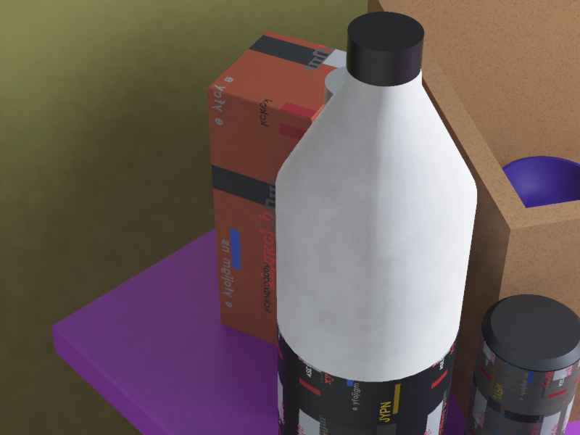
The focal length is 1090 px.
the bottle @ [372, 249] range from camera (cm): 44.2
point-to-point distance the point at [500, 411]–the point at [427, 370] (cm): 7.9
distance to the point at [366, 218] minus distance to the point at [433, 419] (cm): -9.3
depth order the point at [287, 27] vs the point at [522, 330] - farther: point at [287, 27]
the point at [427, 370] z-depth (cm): 50.0
